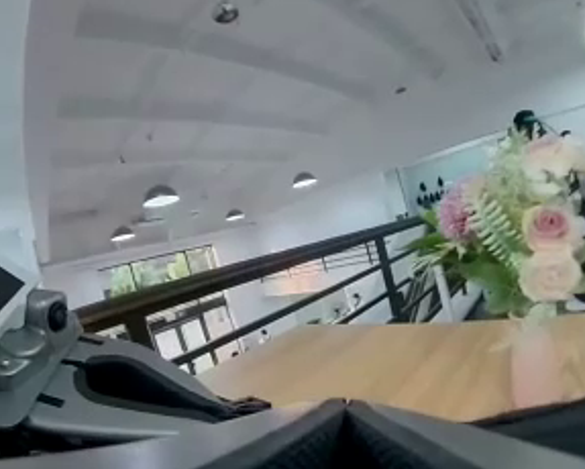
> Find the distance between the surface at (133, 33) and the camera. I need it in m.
approx. 2.88 meters
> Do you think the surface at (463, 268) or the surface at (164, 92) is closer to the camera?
the surface at (463, 268)
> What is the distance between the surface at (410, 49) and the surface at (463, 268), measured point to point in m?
approx. 5.00 meters
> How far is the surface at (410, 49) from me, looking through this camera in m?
approx. 4.06 meters
